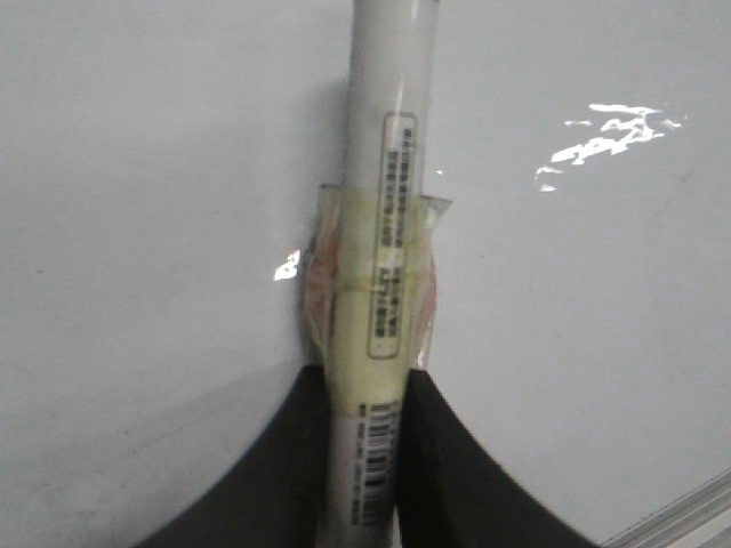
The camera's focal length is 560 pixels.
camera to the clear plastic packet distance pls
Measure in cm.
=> 10.9 centimeters
